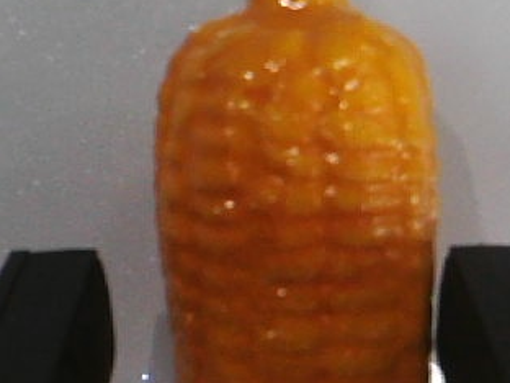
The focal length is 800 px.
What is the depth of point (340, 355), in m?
0.11
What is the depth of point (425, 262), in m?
0.11
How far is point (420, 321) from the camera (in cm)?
11.0
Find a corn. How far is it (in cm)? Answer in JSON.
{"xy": [298, 180], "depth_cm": 10.5}
